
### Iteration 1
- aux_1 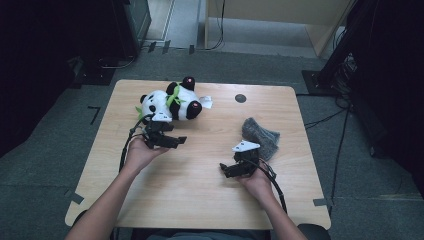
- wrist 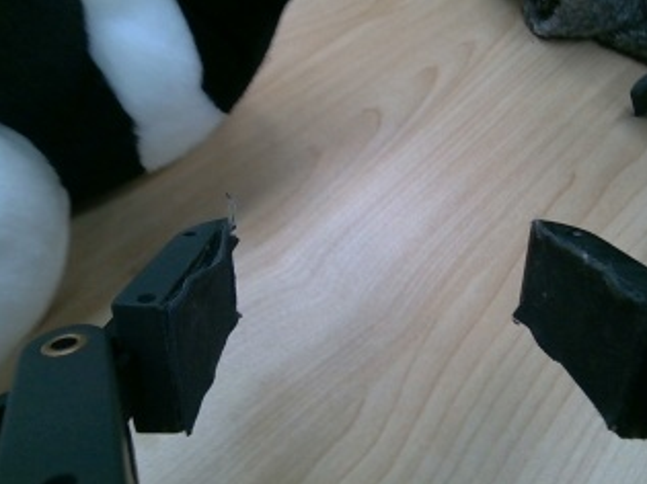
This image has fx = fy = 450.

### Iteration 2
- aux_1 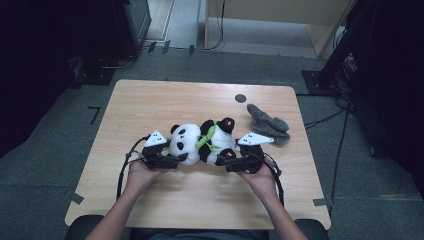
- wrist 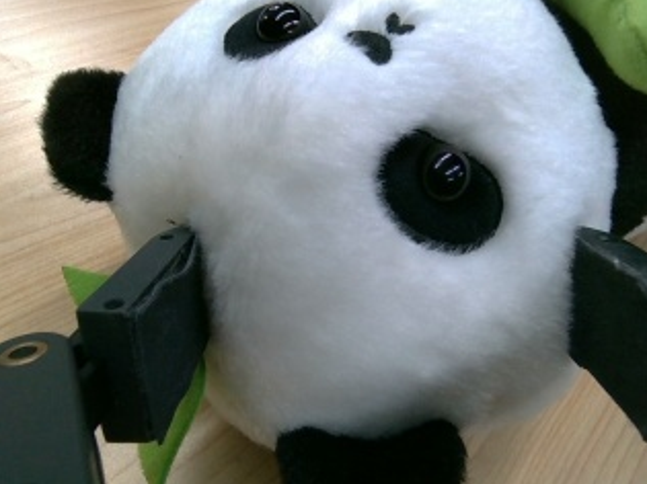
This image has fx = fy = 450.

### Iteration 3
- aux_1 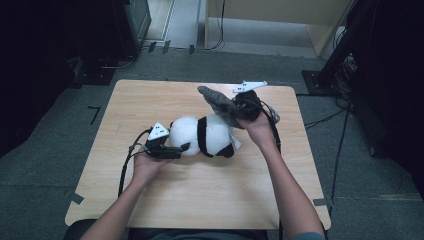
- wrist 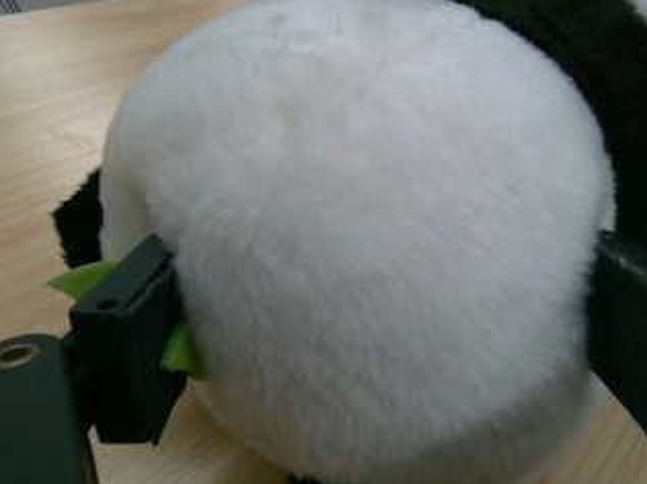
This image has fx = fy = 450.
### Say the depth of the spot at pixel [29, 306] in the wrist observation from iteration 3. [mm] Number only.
161

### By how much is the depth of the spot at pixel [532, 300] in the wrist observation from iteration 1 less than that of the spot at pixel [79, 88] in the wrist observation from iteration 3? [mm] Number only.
158

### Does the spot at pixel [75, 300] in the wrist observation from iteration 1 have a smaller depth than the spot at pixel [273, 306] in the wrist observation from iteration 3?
No

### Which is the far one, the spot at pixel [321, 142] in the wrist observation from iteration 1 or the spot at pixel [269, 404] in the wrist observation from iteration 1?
spot at pixel [321, 142] in the wrist observation from iteration 1

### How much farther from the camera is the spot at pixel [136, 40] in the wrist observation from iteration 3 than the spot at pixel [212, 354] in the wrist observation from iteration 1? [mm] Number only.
212

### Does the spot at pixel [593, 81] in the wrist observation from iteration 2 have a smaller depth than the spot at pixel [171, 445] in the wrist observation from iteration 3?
Yes

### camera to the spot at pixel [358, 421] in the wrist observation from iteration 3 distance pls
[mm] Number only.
67

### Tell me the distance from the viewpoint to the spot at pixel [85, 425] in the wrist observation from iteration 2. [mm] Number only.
51

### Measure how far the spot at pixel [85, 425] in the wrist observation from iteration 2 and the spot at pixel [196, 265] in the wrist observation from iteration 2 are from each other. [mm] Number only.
39

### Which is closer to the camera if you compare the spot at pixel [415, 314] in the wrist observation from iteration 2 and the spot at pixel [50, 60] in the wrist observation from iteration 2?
spot at pixel [415, 314] in the wrist observation from iteration 2

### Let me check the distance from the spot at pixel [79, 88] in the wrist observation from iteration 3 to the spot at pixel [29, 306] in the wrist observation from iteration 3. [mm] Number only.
148

